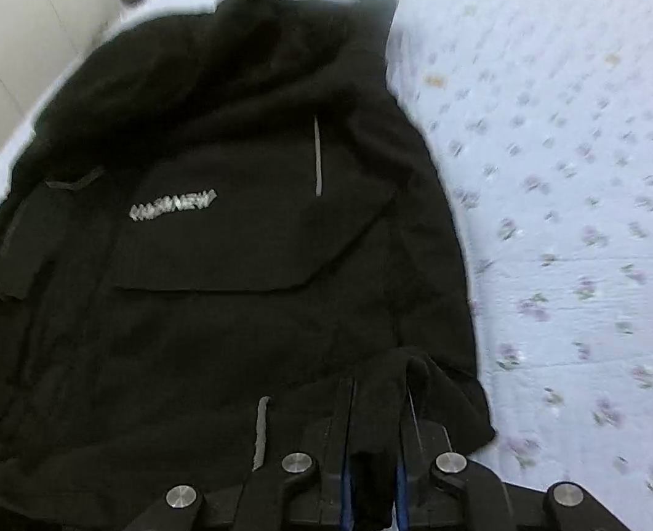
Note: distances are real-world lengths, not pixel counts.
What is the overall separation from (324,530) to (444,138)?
277 millimetres

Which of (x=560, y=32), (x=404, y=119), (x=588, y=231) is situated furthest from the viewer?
(x=560, y=32)

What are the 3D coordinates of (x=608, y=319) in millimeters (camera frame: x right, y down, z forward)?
(164, 29, 175)

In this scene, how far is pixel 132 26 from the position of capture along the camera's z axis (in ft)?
0.940

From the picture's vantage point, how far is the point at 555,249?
206 millimetres

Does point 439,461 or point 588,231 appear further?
point 588,231

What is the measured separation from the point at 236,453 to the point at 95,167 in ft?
0.971

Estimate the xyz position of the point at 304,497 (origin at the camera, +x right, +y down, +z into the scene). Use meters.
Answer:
(-0.006, 0.048, 0.068)

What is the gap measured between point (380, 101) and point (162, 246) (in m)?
0.183

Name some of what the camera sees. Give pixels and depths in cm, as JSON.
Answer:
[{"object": "jacket", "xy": [205, 253], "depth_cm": 22.3}]

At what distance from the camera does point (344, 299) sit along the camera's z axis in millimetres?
195

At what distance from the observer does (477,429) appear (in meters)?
0.154

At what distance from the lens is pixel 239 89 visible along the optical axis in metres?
0.291

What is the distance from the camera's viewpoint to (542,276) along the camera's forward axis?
0.652 ft

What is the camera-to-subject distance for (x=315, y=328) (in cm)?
19.0

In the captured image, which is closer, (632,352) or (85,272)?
(632,352)

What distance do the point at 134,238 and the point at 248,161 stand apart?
98 mm

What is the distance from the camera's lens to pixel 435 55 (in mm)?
345
